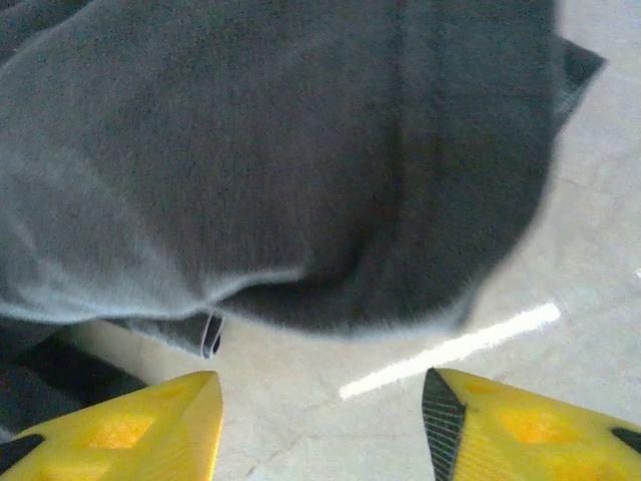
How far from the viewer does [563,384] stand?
0.453ft

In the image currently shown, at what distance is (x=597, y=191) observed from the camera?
114 mm

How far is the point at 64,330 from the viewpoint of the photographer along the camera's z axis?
0.675 ft

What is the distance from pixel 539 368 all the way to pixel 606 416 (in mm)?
80

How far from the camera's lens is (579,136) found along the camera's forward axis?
111 mm

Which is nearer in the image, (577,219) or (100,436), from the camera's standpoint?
(100,436)

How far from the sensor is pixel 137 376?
0.204 meters

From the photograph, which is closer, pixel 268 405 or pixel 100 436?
pixel 100 436

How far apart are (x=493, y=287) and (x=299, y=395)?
0.096 m

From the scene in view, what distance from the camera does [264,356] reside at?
17.4 cm

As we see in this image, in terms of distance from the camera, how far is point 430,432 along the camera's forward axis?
0.088 meters

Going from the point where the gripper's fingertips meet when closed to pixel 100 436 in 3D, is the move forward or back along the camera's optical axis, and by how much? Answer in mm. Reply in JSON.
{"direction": "back", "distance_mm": 24}

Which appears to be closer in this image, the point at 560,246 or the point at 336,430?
the point at 560,246

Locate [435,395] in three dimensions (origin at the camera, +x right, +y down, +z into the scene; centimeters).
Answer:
(2.5, 3.3, 8.4)

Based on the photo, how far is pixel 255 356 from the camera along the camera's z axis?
0.176m

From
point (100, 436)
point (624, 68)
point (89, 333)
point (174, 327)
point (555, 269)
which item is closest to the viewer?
point (100, 436)

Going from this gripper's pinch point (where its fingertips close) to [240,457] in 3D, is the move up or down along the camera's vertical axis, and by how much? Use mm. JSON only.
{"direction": "down", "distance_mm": 77}

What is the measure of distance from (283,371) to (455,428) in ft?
0.365

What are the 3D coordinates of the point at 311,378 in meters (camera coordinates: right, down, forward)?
(-0.002, 0.059, 0.171)

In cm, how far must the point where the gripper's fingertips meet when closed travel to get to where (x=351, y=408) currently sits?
8.7

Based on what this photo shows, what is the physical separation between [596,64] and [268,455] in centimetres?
20.5

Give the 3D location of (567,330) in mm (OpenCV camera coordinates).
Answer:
(85, 30, 131)

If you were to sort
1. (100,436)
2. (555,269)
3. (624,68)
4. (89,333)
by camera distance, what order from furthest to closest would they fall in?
(89,333) > (555,269) > (624,68) > (100,436)

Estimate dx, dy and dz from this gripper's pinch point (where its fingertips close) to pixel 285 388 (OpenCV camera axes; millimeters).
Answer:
(-15, 31, 85)

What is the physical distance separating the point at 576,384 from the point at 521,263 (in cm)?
5.0

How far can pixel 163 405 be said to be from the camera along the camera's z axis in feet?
0.238
